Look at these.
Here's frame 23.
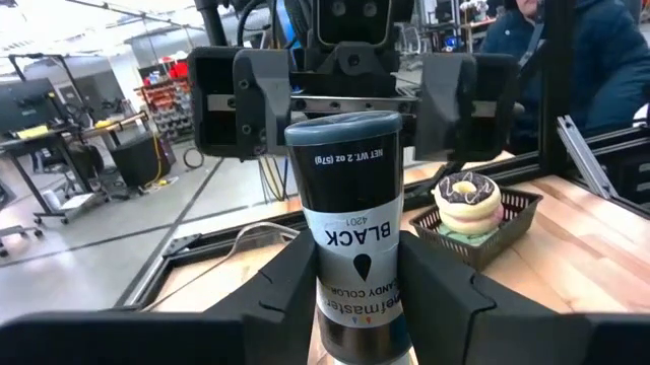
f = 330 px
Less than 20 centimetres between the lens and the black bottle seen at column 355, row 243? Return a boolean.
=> true
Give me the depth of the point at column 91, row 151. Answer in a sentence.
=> The distance between the lens and the point at column 91, row 151 is 389 centimetres.
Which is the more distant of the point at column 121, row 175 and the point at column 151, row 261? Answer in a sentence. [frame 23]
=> Comparing the point at column 151, row 261 and the point at column 121, row 175, the more distant object is the point at column 121, row 175.
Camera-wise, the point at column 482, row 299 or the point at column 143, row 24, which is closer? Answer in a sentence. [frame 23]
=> Comparing the point at column 482, row 299 with the point at column 143, row 24, the nearer to the camera is the point at column 482, row 299.
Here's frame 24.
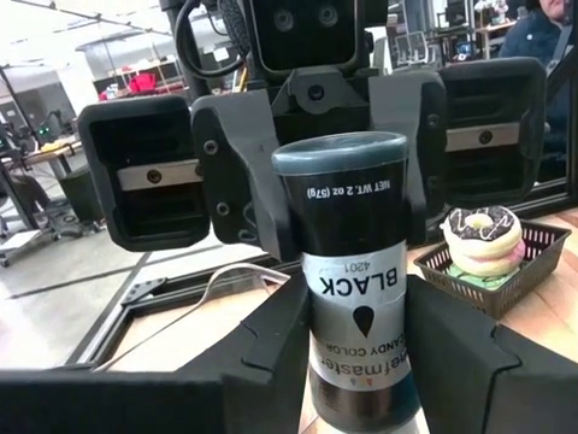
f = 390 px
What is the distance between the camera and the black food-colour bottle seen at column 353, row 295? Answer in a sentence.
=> The black food-colour bottle seen at column 353, row 295 appears at a camera distance of 9 centimetres.
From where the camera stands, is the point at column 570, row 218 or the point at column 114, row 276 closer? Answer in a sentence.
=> Of the point at column 570, row 218 and the point at column 114, row 276, the camera is closer to the point at column 570, row 218.
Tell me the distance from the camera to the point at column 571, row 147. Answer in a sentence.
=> The point at column 571, row 147 has a depth from the camera of 53 centimetres.
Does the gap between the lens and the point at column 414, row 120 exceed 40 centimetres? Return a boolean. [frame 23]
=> false
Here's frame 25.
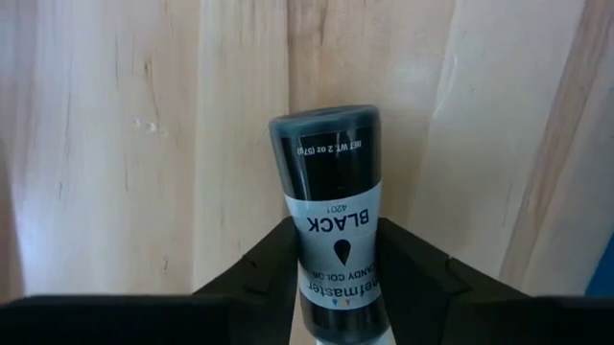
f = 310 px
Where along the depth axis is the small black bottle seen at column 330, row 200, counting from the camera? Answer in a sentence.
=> The picture puts the small black bottle seen at column 330, row 200 at a depth of 9 centimetres.
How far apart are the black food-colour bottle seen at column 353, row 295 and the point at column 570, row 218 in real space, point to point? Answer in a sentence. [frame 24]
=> The black food-colour bottle seen at column 353, row 295 and the point at column 570, row 218 are 60 centimetres apart.
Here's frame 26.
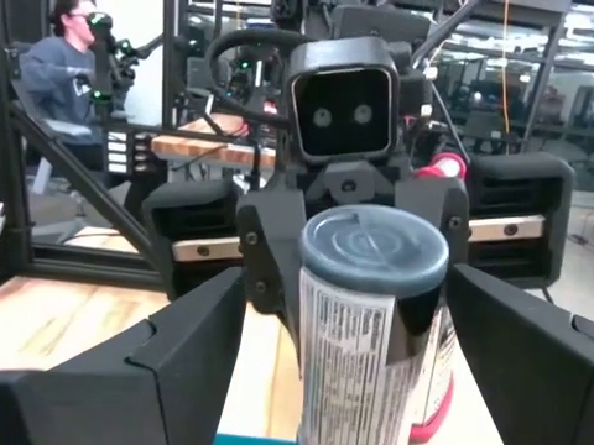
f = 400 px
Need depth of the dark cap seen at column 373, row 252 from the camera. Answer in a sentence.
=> In camera coordinates, the dark cap seen at column 373, row 252 has a depth of 8 centimetres.
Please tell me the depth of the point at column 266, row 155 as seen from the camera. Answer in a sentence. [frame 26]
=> The z-distance from the camera to the point at column 266, row 155 is 147 centimetres.
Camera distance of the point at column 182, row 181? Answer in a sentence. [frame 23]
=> Looking through the camera, the point at column 182, row 181 is about 405 centimetres away.
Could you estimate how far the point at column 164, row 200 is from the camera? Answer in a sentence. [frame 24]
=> Along the camera's viewing axis, the point at column 164, row 200 is 18 centimetres out.
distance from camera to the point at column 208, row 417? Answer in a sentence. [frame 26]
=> The scene depth at the point at column 208, row 417 is 8 centimetres.
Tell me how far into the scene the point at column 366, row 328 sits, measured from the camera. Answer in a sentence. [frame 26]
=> Measured from the camera, the point at column 366, row 328 is 8 centimetres away.
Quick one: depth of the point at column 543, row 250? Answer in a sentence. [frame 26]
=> Looking through the camera, the point at column 543, row 250 is about 18 centimetres away.
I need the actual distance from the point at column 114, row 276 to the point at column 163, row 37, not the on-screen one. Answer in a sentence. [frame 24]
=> The vector from the point at column 114, row 276 to the point at column 163, row 37 has a length of 340 centimetres.
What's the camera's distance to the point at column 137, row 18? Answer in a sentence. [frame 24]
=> The z-distance from the camera to the point at column 137, row 18 is 493 centimetres.
